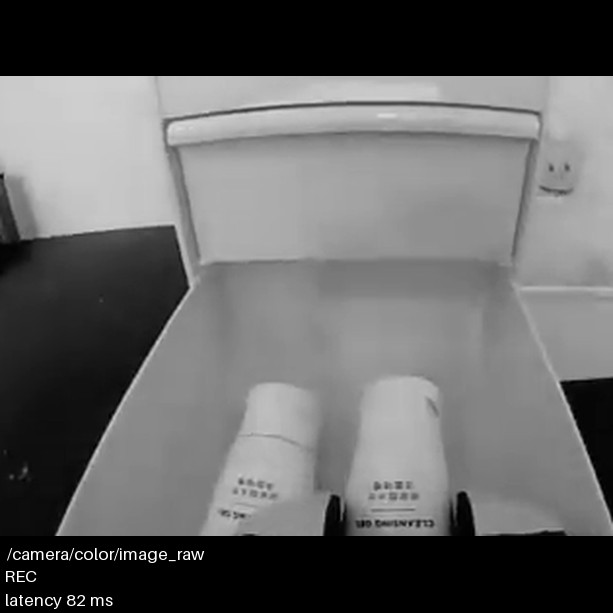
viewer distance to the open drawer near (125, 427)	10.8 centimeters
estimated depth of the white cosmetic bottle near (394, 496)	9.6 centimeters
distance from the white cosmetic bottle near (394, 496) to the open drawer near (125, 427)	7.7 centimeters
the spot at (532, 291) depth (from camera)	14.4 centimeters
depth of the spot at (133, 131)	35.1 centimeters
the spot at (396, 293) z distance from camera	15.7 centimeters
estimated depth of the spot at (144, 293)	28.7 centimeters
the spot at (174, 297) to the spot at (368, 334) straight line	15.9 centimeters
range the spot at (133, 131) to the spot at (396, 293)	32.7 centimeters
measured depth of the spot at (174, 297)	27.6 centimeters
